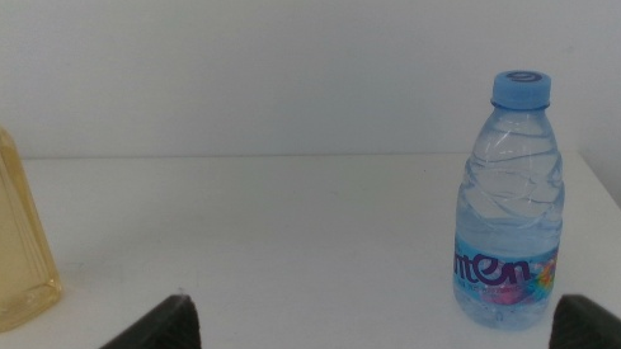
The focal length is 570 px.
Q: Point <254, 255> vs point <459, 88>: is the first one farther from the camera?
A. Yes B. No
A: B
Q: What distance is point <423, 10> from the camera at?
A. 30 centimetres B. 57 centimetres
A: B
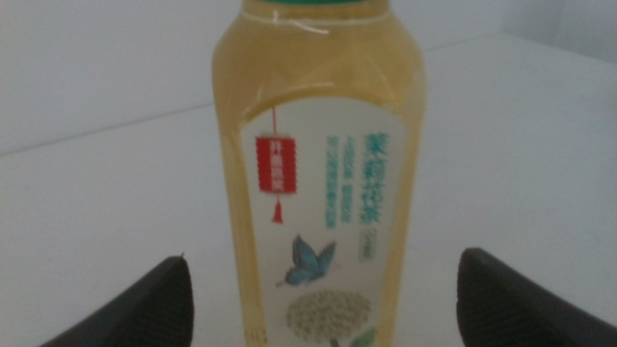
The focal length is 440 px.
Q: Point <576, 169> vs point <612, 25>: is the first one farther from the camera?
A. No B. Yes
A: A
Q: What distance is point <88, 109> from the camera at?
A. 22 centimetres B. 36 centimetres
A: B
